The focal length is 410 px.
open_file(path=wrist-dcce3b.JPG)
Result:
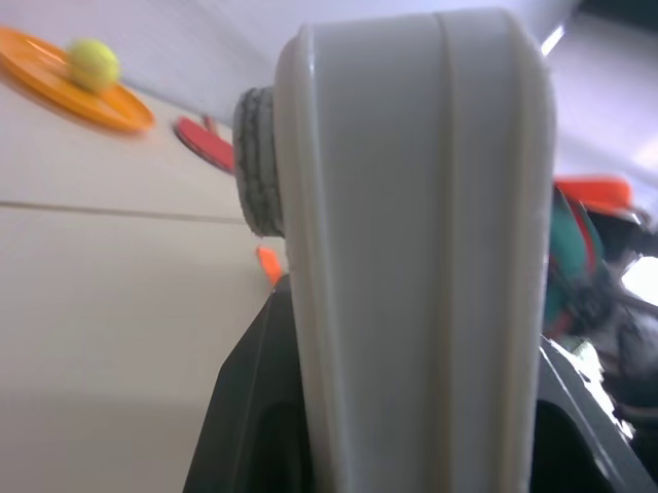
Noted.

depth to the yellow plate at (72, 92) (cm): 42.2
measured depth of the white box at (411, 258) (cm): 5.9
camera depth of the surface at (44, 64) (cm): 44.9
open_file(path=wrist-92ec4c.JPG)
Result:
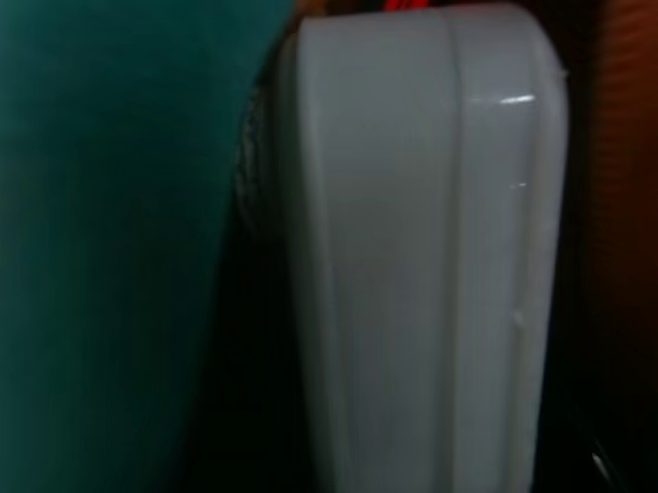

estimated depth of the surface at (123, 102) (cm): 3.9
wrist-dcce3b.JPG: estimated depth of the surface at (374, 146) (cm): 5.7
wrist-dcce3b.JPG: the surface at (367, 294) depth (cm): 5.9
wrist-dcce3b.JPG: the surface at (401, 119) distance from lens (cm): 5.7
